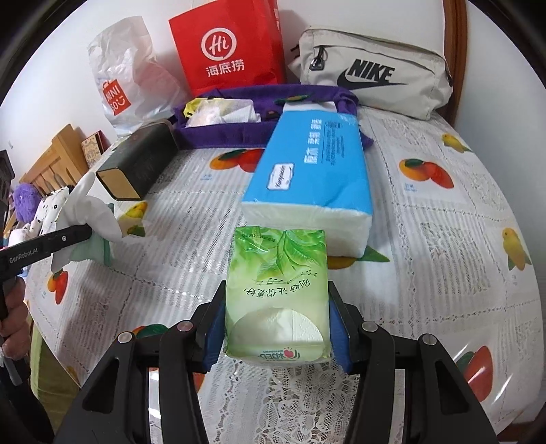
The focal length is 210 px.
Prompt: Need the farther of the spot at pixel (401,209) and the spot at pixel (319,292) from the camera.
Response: the spot at pixel (401,209)

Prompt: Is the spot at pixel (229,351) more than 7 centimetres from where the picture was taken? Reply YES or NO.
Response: YES

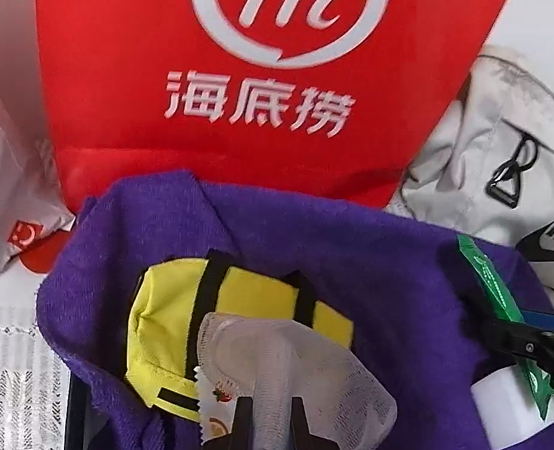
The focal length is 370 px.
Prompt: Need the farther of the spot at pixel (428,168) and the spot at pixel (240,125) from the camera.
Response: the spot at pixel (428,168)

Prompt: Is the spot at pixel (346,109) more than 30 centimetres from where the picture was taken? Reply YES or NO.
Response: NO

